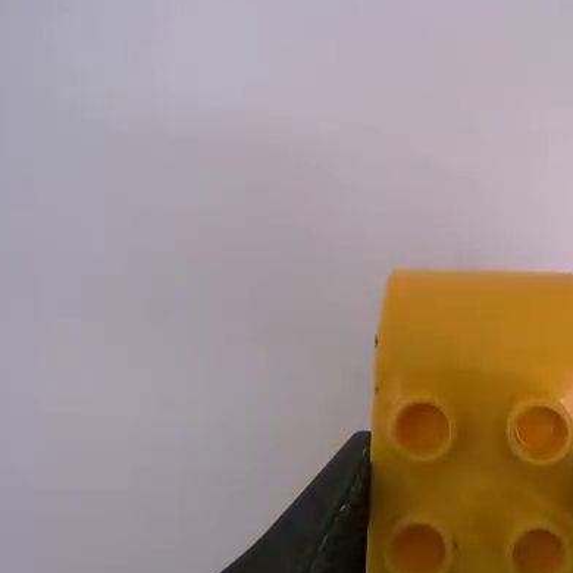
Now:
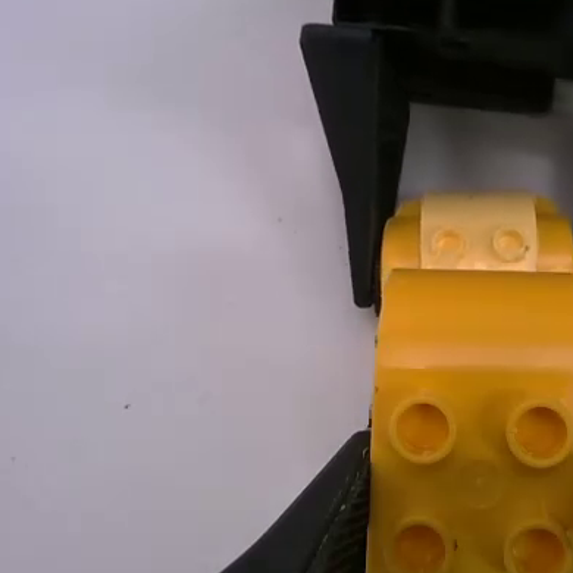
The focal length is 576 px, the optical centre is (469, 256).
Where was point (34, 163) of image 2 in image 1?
[431, 54]
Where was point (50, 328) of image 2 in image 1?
[462, 248]
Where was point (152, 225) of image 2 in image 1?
[565, 149]
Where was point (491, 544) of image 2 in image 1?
moved
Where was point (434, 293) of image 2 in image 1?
moved
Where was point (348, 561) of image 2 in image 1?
on the gripper
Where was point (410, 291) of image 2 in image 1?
moved
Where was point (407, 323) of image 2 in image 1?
moved
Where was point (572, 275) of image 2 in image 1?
moved
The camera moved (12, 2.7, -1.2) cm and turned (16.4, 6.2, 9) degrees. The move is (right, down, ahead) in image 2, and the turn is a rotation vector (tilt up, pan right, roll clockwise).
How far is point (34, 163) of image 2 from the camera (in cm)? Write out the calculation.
In image 1: (431, 54)
Lens distortion: too large to triangulate
Depth ~ 20.7 cm
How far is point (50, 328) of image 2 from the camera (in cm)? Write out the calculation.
In image 1: (462, 248)
Lens distortion: too large to triangulate
Depth ~ 18.7 cm
